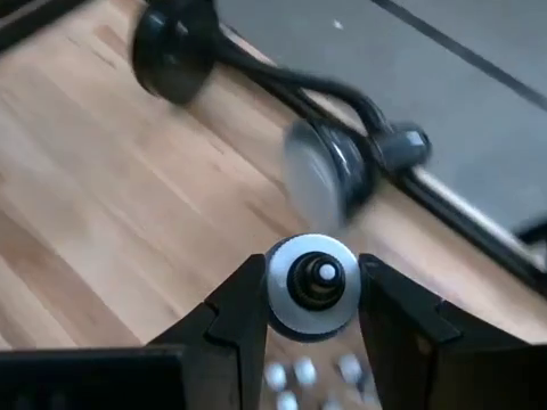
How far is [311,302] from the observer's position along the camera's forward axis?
95 mm

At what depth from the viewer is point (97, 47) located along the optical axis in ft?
1.704

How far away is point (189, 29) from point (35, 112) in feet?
0.771

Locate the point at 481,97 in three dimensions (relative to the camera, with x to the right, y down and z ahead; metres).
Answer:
(0.888, -0.460, 1.554)

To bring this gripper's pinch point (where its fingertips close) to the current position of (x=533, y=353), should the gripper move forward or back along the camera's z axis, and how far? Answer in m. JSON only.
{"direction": "back", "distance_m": 0.070}

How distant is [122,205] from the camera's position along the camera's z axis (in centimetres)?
42.8

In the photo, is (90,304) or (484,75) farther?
(484,75)

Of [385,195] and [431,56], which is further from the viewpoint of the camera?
[431,56]

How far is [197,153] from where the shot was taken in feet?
1.507

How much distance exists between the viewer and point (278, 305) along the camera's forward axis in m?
0.097

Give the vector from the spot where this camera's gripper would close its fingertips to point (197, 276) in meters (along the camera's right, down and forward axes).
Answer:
(-0.094, 0.058, 0.291)

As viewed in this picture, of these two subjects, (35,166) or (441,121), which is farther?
(441,121)

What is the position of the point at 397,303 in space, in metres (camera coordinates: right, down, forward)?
(0.025, 0.020, 0.073)

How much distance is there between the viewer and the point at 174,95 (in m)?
0.445

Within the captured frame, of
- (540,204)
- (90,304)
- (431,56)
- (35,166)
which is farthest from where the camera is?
(431,56)

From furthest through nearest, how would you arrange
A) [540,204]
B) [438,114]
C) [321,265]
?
[438,114]
[540,204]
[321,265]

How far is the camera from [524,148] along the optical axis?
1.461 metres

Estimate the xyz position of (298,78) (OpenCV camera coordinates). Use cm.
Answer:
(2.8, -14.6, 42.5)

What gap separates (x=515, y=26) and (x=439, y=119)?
0.719 metres

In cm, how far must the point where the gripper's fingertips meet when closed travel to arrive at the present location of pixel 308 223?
29.9

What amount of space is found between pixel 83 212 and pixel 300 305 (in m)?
0.397

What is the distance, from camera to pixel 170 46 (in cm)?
40.0

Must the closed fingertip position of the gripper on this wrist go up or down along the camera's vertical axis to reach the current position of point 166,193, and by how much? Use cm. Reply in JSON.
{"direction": "up", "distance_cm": 3.3}

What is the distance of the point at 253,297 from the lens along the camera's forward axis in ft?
0.251

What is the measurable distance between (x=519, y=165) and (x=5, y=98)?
162.4 cm

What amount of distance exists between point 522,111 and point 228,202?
1609mm

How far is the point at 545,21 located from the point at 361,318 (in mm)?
2283
